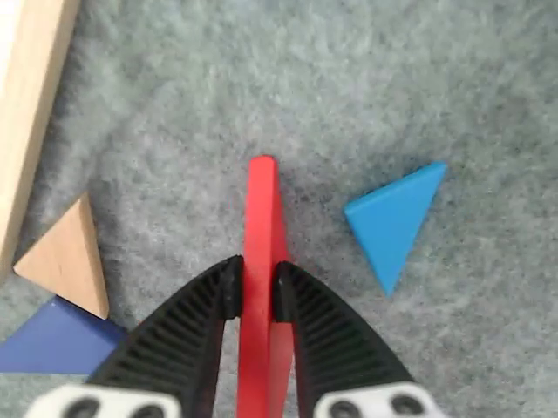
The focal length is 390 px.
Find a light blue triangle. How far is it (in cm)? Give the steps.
Location: (391, 222)
Opposite edges: (351, 201), (418, 230)
Size in pixels = √((418 - 351)² + (230 - 201)²) = 73 px
Real size ≈ 2.4 cm
Depth = focal length · real size / size in pixels = 390 · 2.4 / 73 = 12.8 cm
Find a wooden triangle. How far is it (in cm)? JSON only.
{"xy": [68, 257], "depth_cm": 12.7}
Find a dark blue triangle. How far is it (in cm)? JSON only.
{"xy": [57, 340], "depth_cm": 14.0}
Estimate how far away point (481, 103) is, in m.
0.12
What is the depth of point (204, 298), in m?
0.11
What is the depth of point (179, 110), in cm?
12.0
